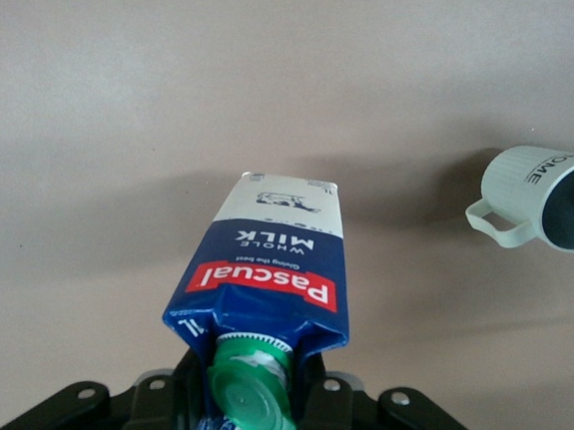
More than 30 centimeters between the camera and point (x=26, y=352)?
yes

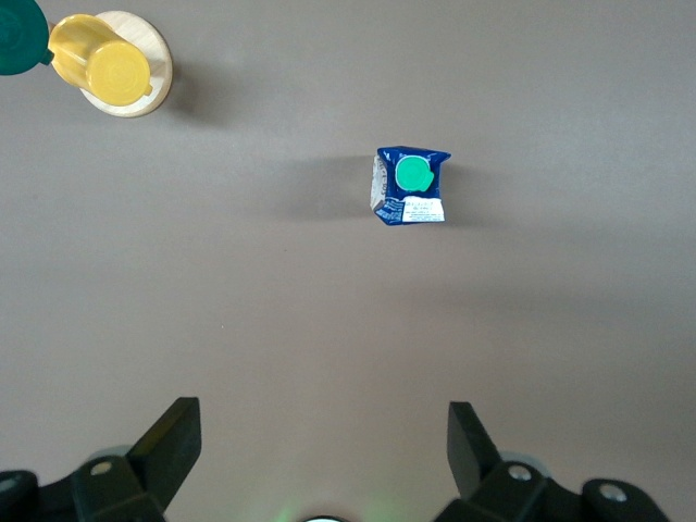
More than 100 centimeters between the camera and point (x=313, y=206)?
no

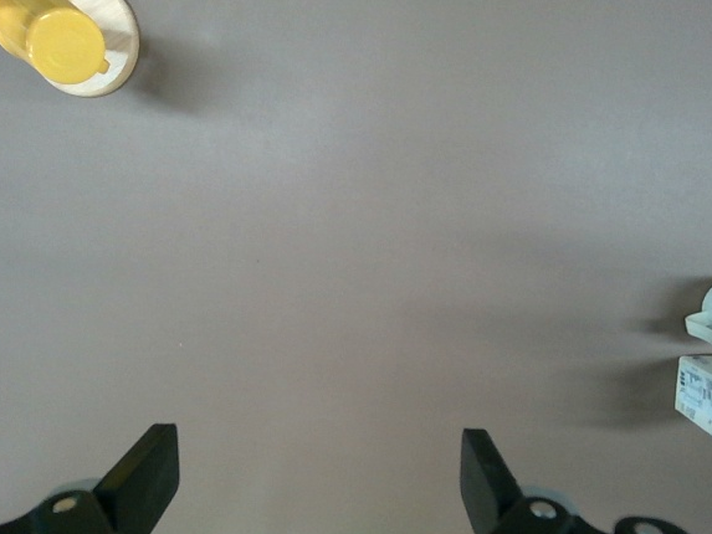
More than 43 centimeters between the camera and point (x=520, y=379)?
yes

